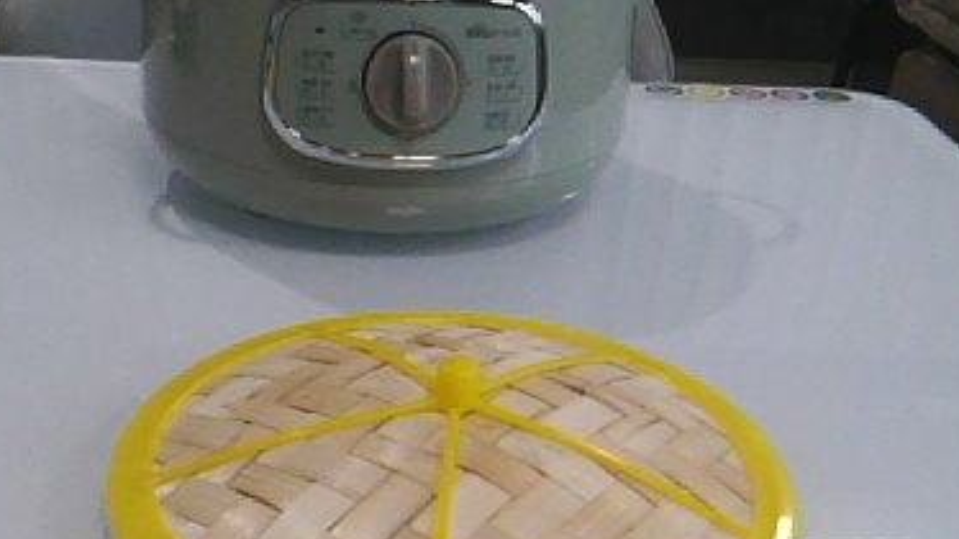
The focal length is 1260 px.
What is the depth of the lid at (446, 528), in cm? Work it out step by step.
Real span ≈ 20.5 cm
Edges: (111, 528), (793, 528)
Span in pixels = 793 - 111 = 682 px
Distance from the camera = focal length * real span / span in pixels = 1260 * 20.5 / 682 = 37.9 cm
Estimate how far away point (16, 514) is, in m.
0.406
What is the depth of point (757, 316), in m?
0.558
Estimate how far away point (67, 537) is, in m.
0.397
